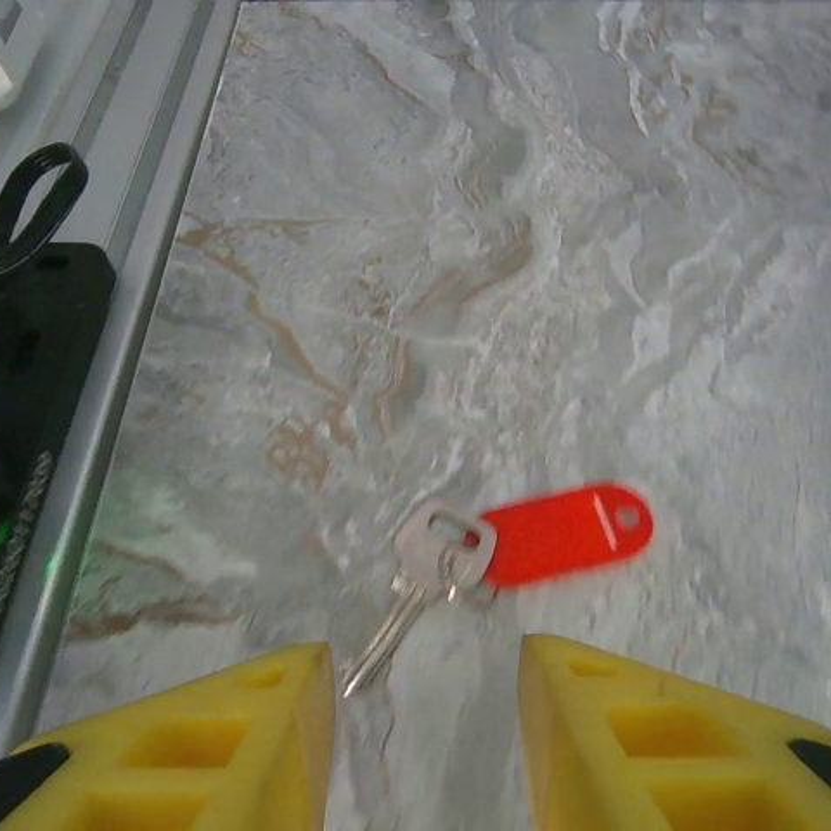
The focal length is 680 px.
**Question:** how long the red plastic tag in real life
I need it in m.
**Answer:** About 0.041 meters.

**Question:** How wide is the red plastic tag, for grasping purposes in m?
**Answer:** About 0.021 meters.

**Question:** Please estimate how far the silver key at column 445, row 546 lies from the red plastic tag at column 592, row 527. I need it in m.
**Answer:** About 0.038 meters.

